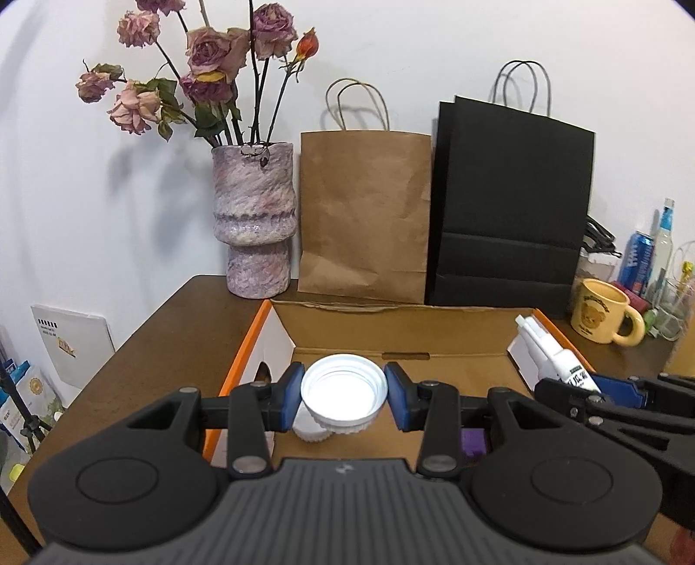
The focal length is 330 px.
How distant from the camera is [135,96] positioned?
0.932 feet

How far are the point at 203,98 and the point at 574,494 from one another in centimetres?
44.0

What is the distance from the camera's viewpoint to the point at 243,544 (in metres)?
0.037

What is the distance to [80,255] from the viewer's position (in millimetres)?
617

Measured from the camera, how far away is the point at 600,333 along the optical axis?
399 millimetres

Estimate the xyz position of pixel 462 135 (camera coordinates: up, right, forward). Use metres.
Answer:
(0.212, 0.161, 0.389)

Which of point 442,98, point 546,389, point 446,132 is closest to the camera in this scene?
point 546,389

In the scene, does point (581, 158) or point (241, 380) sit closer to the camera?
point (241, 380)

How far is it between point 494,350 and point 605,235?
35.3cm

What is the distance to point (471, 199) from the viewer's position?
16.59 inches

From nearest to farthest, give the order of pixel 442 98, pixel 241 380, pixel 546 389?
pixel 546 389 < pixel 241 380 < pixel 442 98

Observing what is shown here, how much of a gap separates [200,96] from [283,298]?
1.075ft

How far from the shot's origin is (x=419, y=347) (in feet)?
1.247

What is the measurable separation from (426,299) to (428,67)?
393 mm

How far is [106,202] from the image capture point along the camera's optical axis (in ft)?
1.834

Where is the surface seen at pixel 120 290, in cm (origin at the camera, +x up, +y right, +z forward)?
(-0.2, -54.6, 65.1)

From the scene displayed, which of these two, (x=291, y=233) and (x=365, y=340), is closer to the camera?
(x=365, y=340)

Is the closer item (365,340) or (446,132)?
(365,340)

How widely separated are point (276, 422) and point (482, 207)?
0.423 meters

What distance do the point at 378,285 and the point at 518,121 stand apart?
0.335 m

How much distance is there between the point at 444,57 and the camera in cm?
42.1

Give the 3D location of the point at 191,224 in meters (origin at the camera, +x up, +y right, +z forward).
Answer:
(0.127, -0.301, 0.576)

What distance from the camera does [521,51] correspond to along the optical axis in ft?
1.292
